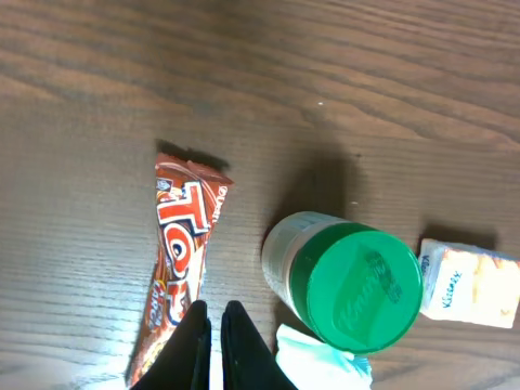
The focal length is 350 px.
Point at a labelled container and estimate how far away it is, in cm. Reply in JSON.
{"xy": [341, 270], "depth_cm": 17.6}
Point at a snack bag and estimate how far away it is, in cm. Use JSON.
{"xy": [194, 185], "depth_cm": 21.6}
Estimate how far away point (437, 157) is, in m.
0.271
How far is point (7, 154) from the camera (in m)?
0.226
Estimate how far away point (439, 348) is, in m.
0.283
